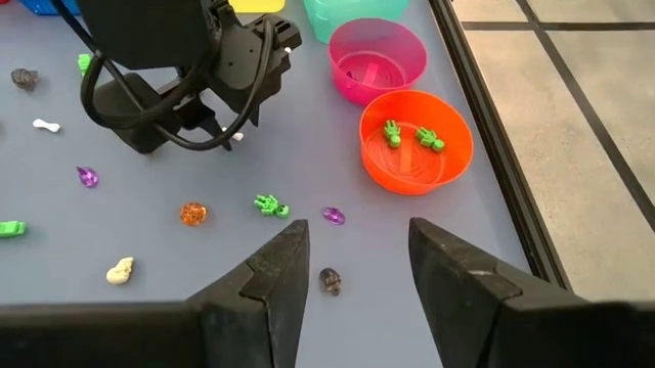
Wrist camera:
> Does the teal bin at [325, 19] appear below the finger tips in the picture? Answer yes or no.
No
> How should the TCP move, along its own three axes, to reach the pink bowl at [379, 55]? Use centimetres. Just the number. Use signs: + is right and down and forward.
(5.8, -5.8, 37.8)
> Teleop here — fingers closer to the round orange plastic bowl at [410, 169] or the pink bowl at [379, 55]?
round orange plastic bowl
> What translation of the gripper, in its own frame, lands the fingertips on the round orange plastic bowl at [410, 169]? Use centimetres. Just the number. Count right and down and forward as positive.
(8.2, 6.1, 25.4)
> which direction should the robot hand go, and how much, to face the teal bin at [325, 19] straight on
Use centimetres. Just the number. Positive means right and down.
(-1.3, -10.0)
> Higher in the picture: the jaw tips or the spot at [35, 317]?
The jaw tips
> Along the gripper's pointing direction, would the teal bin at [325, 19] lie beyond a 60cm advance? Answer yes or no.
No
